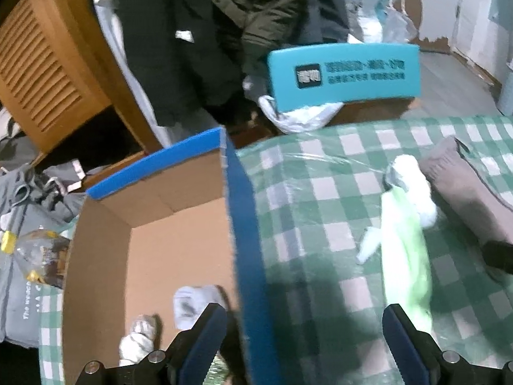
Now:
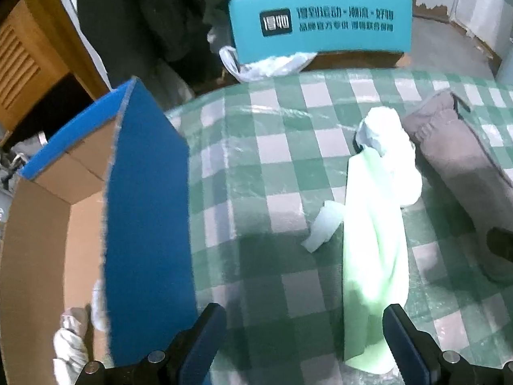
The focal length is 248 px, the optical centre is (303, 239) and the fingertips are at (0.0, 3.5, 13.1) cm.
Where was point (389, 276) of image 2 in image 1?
[416, 282]
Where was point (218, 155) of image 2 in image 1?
[282, 193]
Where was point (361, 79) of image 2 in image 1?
[385, 129]
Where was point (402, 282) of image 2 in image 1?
[426, 285]
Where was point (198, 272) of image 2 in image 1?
[272, 281]
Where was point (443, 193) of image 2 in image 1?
[454, 218]
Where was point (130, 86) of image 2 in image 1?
[222, 133]
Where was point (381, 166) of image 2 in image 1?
[406, 199]
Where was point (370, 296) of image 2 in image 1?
[403, 298]
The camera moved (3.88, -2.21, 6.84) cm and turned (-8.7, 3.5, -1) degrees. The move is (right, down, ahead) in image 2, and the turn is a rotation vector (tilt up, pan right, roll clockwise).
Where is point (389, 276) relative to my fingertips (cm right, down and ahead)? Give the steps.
Same point in image 1: (416, 282)
Lens distortion: too large to triangulate
Depth ≈ 18.2 cm
Right of the camera ≈ 6.6 cm
Down from the camera ≈ 2.8 cm
Offset = (right, down, depth) − fingertips = (6.6, 2.8, 18.2) − (0.0, 3.5, 13.1) = (6.6, -0.7, 5.1) cm
Is that point where the fingertips would close? no
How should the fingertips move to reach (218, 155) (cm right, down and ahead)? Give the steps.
Same point in image 1: (282, 193)
Lens distortion: too large to triangulate
Depth ≈ 21.9 cm
Right of the camera ≈ -8.1 cm
Down from the camera ≈ -8.0 cm
Offset = (right, down, depth) − fingertips = (-8.1, -8.0, 21.9) − (0.0, 3.5, 13.1) = (-8.1, -11.5, 8.8) cm
Is that point where the fingertips would close? no
